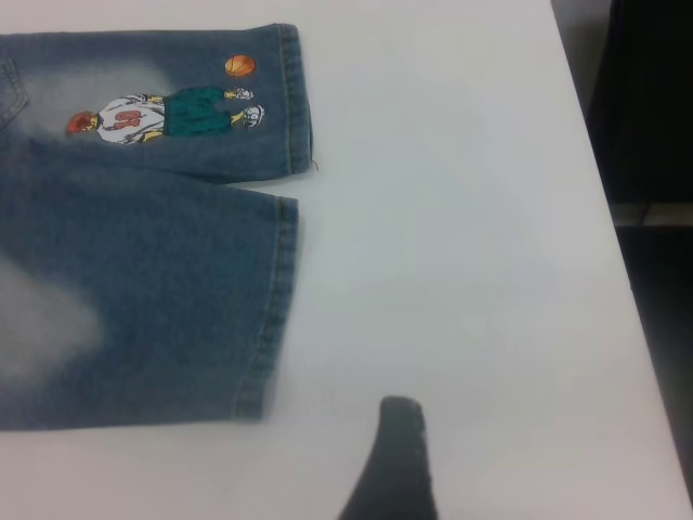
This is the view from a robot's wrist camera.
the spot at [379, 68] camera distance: 58.9 centimetres
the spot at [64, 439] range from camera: 41.8 centimetres
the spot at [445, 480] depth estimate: 39.2 centimetres
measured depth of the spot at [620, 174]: 83.9 centimetres
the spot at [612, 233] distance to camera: 47.9 centimetres
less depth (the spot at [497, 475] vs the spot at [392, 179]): The spot at [497, 475]
